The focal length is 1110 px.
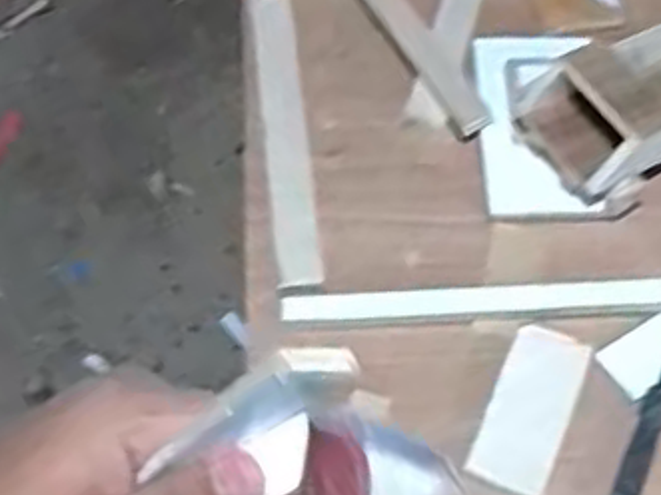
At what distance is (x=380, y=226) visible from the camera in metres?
0.843

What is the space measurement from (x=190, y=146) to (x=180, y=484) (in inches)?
54.94

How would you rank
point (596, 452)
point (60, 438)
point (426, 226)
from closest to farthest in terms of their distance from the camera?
point (60, 438) < point (596, 452) < point (426, 226)

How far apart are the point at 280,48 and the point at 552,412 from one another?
1.222 feet

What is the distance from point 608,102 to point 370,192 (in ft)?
0.631

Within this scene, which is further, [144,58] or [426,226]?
[144,58]

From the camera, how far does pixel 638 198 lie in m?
0.851

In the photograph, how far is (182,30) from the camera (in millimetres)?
1800

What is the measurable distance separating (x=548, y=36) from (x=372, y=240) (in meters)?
0.235

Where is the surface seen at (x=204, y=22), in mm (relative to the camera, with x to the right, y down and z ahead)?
(-206, -369, 1829)

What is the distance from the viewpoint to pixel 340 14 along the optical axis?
3.084ft

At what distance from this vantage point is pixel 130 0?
1.829 meters

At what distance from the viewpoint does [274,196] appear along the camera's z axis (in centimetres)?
84.3

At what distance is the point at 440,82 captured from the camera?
0.891 meters

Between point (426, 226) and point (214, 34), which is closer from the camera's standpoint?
point (426, 226)

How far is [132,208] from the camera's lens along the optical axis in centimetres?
165.0

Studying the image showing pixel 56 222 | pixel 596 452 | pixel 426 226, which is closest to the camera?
pixel 596 452

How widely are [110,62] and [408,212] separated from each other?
3.385ft

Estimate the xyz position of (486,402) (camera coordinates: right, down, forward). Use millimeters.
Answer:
(109, 108, 774)

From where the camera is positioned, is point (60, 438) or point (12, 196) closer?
point (60, 438)

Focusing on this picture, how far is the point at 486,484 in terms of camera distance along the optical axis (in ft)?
2.431

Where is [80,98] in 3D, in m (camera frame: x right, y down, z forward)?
(-0.388, -0.231, 1.738)

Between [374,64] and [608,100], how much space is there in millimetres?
209
